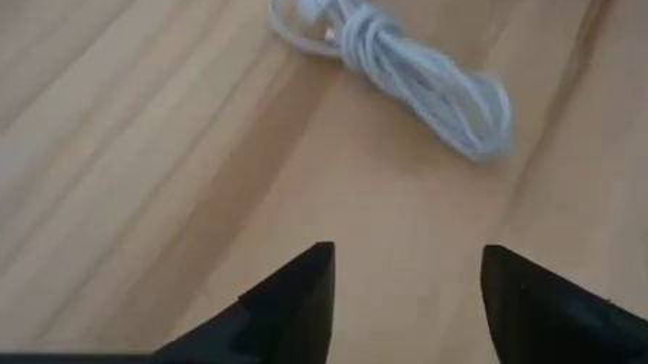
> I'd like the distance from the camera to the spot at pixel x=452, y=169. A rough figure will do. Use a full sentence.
The spot at pixel x=452, y=169 lies at roughly 10 inches from the camera.
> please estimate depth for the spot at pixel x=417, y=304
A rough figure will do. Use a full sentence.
The spot at pixel x=417, y=304 lies at roughly 9 inches from the camera.
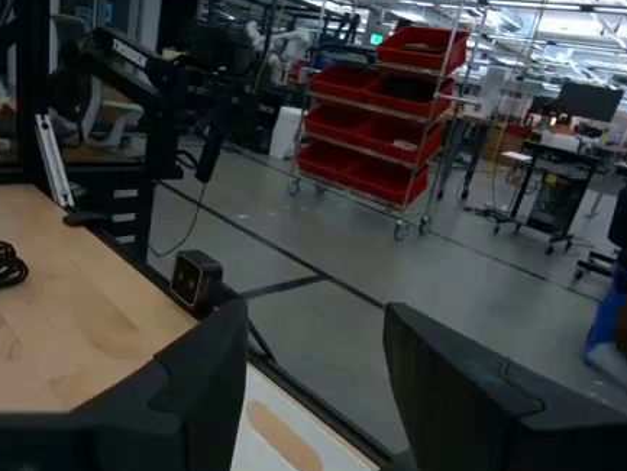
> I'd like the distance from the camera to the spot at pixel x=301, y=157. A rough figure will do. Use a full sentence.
The spot at pixel x=301, y=157 lies at roughly 152 inches from the camera.
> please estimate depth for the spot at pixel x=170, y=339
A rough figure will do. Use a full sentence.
The spot at pixel x=170, y=339 lies at roughly 16 inches from the camera.
